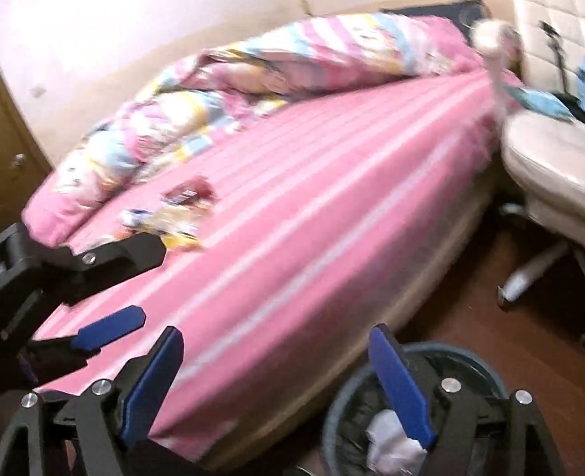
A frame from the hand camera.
Point 124,189 sits 77.4 cm from the camera.
Looking through the camera, the floor at 481,329 is about 60.7 cm away.
From the viewpoint of this photo, the bunched patterned quilt at 229,82 is 77.1 cm away.
Checking point 470,157 against point 234,216, the farther from the camera turns out to be point 470,157.
The depth at point 421,396 is 6.8 cm.
From the viewpoint, point 413,303 is farther than point 425,375 by approximately 45.2 cm.
Point 198,267 lies at roughly 36.1 cm from the camera.
